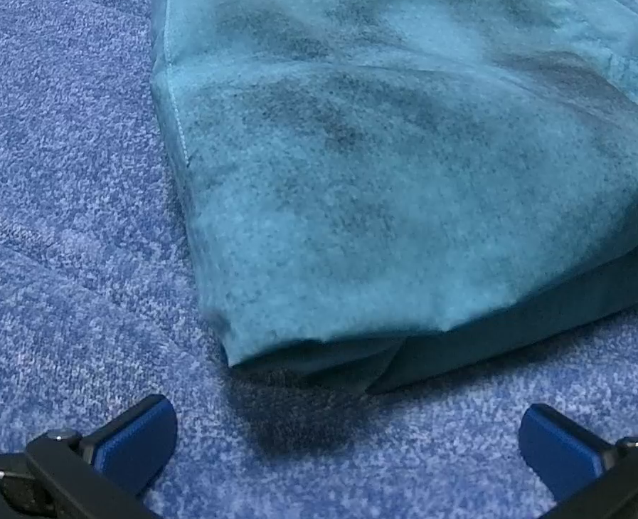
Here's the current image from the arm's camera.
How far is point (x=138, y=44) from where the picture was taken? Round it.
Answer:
32 cm
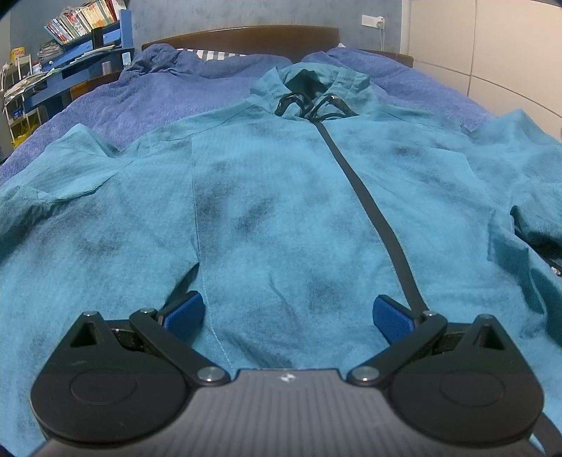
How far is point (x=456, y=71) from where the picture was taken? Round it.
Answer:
127 cm
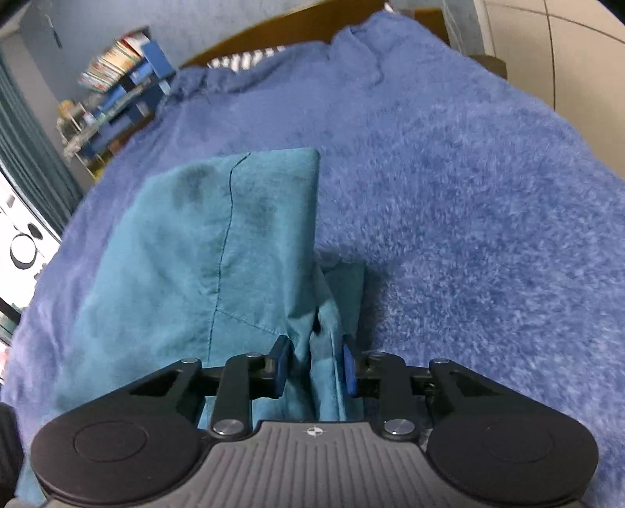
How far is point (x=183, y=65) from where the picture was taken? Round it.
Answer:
176 cm
